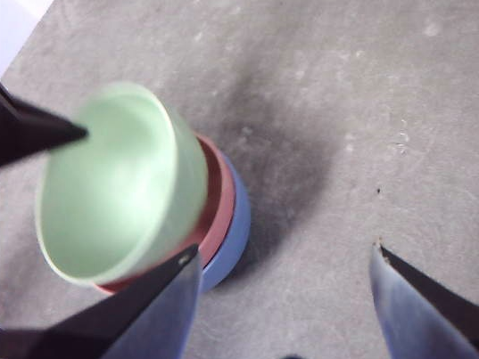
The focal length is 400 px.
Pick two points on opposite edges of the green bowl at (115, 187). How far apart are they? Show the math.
True size ≈ 12.8 cm
Edge pixels: (50, 262), (182, 120)
Apparent size = √((182 - 50)² + (262 - 120)²) = 194 px
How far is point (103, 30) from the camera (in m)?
0.69
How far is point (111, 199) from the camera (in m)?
0.32
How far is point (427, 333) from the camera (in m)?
0.09
